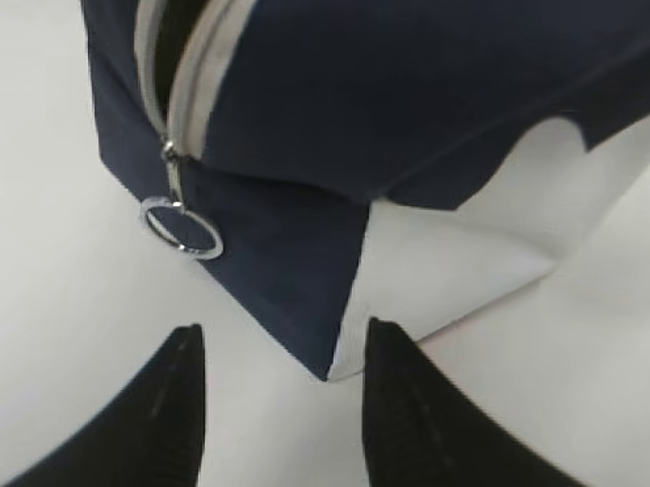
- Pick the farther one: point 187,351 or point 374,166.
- I think point 374,166.
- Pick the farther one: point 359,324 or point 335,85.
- I think point 359,324.
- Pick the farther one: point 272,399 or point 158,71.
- I think point 272,399.
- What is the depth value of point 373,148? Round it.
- Depth: 5 inches.
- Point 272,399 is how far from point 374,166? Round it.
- About 5 inches.
